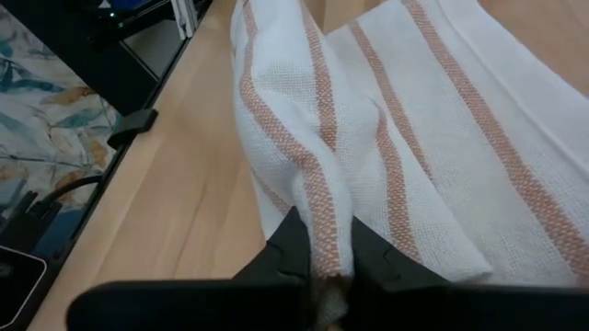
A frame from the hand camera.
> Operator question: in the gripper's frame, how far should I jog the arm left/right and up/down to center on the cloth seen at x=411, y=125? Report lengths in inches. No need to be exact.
Shift 2in to the right and 1in up.
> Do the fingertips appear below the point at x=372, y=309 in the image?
No.
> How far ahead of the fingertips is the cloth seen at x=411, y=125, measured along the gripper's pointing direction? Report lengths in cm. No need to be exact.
It's 5cm.
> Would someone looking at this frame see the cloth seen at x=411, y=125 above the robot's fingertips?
Yes.
